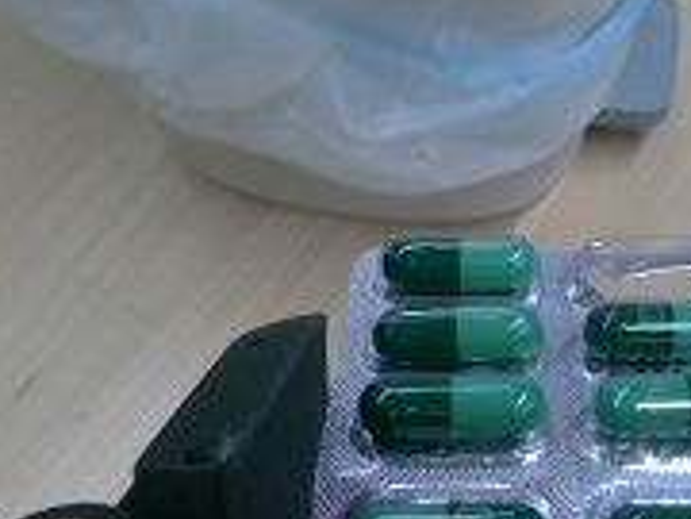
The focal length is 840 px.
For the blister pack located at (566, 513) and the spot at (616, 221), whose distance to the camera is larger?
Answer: The spot at (616, 221), I'd say.
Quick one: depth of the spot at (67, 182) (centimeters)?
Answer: 36.9 cm or so.
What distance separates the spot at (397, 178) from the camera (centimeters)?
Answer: Somewhere near 25.4 cm.
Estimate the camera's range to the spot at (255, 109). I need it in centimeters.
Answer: Maybe 22.6 cm.
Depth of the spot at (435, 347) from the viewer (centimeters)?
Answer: It's 8.7 cm away.
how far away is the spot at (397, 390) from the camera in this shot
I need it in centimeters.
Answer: 8.3 cm.
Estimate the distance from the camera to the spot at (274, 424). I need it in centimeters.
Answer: Its depth is about 7.8 cm.
